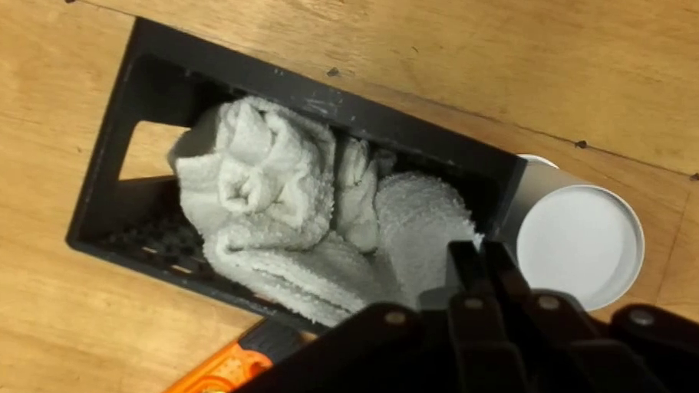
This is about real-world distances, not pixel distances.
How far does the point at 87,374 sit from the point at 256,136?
8.32 inches

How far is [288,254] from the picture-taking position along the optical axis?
0.671 ft

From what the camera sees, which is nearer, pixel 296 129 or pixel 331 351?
pixel 331 351

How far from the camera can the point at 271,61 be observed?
1.028 feet

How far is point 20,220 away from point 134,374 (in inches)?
4.25

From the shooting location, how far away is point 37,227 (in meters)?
0.323

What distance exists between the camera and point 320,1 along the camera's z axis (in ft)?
1.018

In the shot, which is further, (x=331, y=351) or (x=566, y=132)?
(x=566, y=132)

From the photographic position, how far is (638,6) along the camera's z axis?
305 millimetres

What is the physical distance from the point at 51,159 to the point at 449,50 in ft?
0.749

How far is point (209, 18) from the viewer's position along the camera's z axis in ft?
1.026

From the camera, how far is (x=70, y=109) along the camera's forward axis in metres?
0.318

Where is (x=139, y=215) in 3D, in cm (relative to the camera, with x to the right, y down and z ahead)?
(-8.3, 0.8, 22.8)

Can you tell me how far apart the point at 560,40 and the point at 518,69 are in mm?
28

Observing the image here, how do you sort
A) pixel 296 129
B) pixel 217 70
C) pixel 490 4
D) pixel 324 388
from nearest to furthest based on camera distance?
pixel 324 388 < pixel 217 70 < pixel 296 129 < pixel 490 4

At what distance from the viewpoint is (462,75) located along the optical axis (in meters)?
0.311

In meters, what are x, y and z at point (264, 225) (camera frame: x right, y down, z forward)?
(-0.032, 0.011, 0.212)
